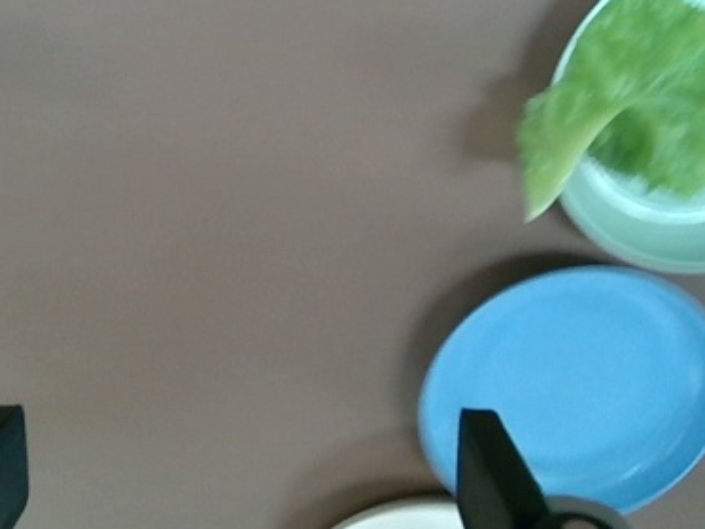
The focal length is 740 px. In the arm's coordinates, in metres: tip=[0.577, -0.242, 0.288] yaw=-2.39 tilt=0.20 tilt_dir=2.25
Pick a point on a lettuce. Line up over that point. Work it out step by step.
Lettuce: at (662, 97)
Spot straight below the gripper: (276, 136)
Offset right in the image ~ 0.221 m
Offset up in the image ~ 0.025 m
Image right, in the arm's axes = (cos(yaw), sin(yaw)) = (cos(-2.39), sin(-2.39)) = (-0.731, -0.683)
Image up, in the arm's axes = (-sin(yaw), cos(yaw)) = (0.683, -0.731)
Move = offset right * image right + offset up * image up = 0.221 * (-0.731, -0.683) + 0.025 * (0.683, -0.731) = (-0.144, -0.169) m
New position = tip + move = (0.577, -0.242) + (-0.144, -0.169) = (0.433, -0.411) m
Length of the move = sqrt((-0.144)**2 + (-0.169)**2) = 0.222 m
Already lined up (within 0.02 m)? 0.222 >= 0.02, so no
